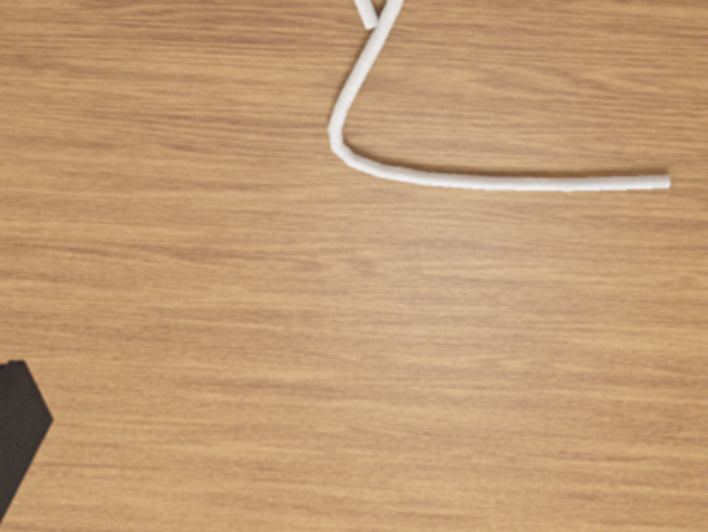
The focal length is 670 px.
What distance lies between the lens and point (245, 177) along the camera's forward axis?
1.097 feet

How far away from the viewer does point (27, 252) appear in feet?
1.247

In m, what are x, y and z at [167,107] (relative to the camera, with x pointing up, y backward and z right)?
(0.073, -0.312, -0.086)

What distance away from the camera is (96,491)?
0.545 meters

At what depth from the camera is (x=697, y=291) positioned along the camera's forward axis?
0.361 metres

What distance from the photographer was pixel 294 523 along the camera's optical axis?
0.559 metres

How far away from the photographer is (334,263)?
1.207 feet

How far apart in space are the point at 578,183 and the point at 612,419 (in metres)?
0.201

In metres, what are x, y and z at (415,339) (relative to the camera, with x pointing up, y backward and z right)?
(-0.044, -0.404, 0.037)

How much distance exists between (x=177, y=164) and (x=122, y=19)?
0.073 m

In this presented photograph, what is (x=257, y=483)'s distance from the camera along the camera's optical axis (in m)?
0.522

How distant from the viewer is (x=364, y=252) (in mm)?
361

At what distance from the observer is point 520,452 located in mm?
473

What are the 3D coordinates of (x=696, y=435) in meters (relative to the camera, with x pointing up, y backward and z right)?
(-0.114, -0.446, 0.231)
